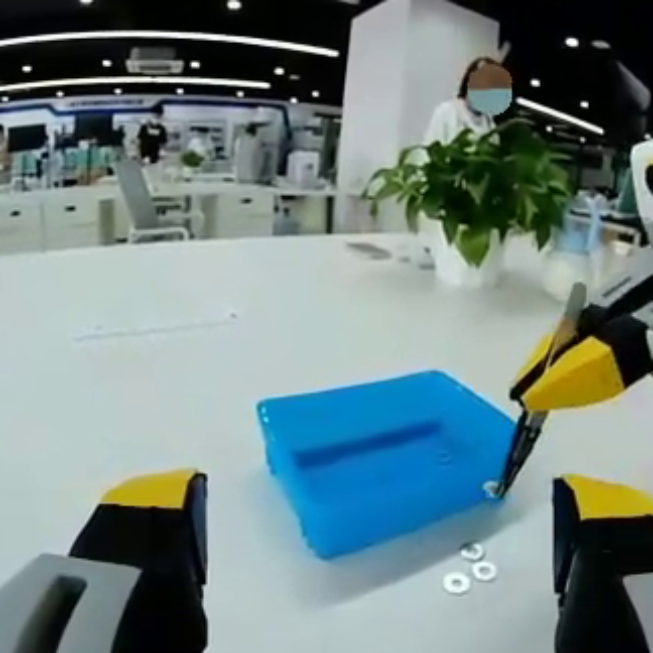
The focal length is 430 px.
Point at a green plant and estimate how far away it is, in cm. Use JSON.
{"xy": [488, 186], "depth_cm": 70.8}
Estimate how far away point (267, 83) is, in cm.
475.3
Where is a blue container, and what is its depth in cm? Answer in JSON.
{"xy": [385, 458], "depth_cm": 32.0}
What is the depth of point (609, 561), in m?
0.060
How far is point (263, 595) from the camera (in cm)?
18.3
